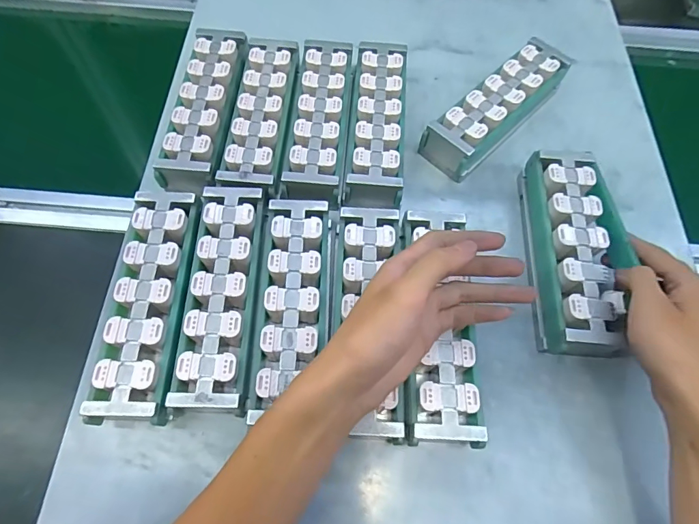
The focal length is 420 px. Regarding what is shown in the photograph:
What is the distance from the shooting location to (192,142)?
1.313 ft

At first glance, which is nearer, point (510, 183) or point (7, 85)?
point (510, 183)

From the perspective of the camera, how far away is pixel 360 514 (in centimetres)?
31.9

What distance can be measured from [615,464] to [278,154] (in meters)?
0.396

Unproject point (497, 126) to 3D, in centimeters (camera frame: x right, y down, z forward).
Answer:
(15.4, -14.1, 43.9)

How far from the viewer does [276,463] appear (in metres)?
0.246

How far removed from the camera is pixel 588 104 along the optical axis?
0.509 m

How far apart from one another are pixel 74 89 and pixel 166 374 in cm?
61.8

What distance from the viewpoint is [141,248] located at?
0.350 m

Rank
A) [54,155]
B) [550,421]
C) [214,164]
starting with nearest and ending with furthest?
1. [550,421]
2. [214,164]
3. [54,155]

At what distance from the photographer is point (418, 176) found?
1.480ft

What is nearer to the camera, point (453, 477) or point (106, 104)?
point (453, 477)

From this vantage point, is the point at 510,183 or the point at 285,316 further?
the point at 510,183

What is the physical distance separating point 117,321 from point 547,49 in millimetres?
520

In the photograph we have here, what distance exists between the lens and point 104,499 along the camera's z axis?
1.016 feet

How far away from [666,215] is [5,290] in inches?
26.73

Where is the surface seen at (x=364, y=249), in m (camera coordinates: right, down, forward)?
(0.013, -0.011, 0.361)

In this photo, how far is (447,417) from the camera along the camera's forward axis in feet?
1.003

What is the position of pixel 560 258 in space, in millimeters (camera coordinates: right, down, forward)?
(185, -3, 371)

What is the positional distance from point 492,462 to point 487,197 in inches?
10.02

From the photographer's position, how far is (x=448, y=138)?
16.48 inches

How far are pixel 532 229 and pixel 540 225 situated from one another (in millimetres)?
12

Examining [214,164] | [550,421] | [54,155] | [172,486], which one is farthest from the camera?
[54,155]
